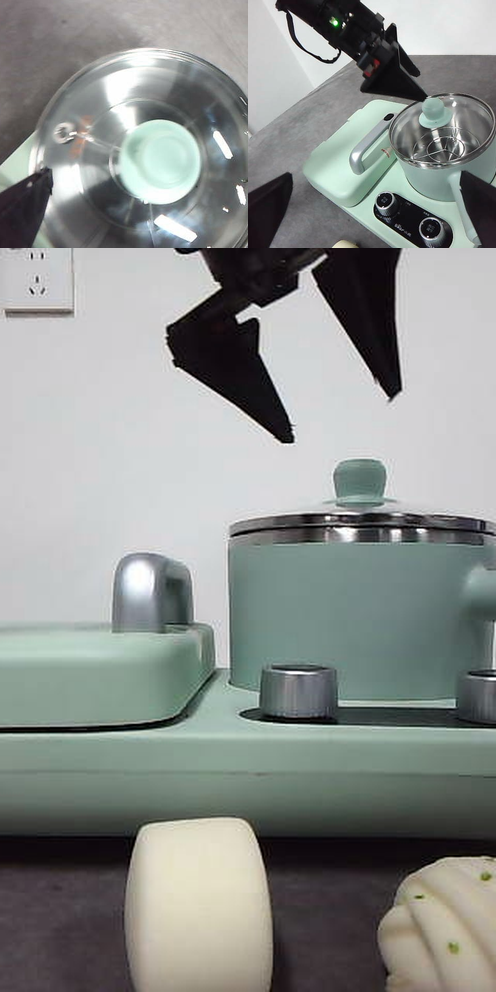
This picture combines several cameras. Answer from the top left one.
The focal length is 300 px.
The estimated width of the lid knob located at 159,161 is 5 centimeters.
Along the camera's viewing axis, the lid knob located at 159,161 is 15 centimeters out.
